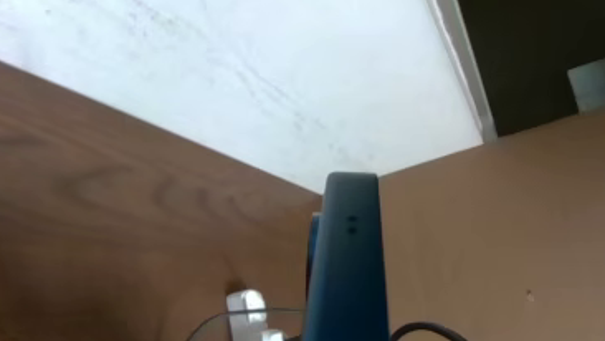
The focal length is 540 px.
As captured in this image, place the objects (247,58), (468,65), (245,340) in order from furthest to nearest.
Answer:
(468,65) > (245,340) > (247,58)

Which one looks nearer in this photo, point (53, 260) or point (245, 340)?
point (53, 260)

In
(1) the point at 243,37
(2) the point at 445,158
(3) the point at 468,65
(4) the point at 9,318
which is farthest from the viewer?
(2) the point at 445,158

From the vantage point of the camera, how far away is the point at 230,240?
0.76 m

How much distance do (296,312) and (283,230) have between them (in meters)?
0.14

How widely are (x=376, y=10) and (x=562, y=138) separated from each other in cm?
58.5

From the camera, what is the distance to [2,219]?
44.5 cm

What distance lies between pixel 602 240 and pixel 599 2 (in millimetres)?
407

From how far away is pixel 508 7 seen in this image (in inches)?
26.93

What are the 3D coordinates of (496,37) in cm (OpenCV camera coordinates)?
(27.4, -18.7, 74.9)

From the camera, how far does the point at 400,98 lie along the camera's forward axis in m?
0.75

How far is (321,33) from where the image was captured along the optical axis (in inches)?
21.74

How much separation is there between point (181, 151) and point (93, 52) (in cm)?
22.3

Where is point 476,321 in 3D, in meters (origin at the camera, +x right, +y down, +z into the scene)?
(0.321, 0.278, 0.951)

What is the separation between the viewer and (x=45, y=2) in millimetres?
436

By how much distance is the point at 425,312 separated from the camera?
39.24 inches

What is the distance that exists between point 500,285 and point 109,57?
755 millimetres

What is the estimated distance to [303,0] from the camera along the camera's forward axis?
1.629ft

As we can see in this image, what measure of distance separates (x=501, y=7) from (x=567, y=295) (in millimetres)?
517

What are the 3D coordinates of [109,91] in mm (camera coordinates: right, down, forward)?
(-199, -81, 582)

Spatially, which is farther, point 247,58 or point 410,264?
point 410,264

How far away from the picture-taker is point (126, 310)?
1.755ft

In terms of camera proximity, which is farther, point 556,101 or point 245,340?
point 556,101
